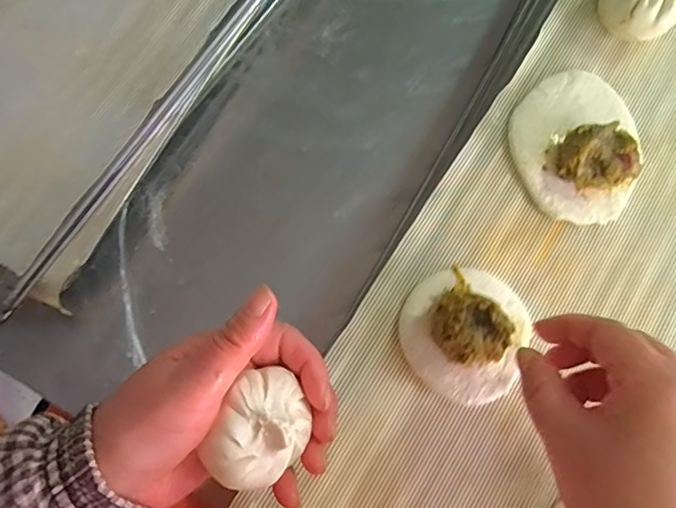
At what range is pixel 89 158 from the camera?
1.176 feet

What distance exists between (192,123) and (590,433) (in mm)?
386

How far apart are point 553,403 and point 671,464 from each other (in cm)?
5.0

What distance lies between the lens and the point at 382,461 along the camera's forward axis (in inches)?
11.79

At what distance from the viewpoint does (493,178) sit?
13.85 inches

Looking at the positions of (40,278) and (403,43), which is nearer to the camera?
(40,278)

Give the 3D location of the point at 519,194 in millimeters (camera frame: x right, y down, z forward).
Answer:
(123, -41, 350)

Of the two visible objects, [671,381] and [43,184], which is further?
[43,184]

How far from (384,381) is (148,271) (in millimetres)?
208

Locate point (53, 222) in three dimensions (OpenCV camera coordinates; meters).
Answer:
(-0.187, -0.021, 0.339)

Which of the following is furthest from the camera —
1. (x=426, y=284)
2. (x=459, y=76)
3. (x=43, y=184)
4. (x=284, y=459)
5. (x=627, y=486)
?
(x=459, y=76)

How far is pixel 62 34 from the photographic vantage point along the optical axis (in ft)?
1.279

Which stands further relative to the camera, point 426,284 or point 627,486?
point 426,284

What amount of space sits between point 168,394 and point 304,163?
0.887ft

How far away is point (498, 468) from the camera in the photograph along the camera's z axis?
0.302 m

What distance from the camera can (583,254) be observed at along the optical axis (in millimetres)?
343

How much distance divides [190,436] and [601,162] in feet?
0.962

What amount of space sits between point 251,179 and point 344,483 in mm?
254

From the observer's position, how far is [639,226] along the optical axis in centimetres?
35.0

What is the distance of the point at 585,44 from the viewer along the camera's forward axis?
1.269ft

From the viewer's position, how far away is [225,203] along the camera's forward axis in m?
0.429

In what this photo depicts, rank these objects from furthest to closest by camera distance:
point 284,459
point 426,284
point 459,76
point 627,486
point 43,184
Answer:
point 459,76 > point 43,184 > point 426,284 > point 284,459 > point 627,486

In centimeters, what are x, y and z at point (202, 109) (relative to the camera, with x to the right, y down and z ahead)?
(-12.1, -12.9, 46.1)
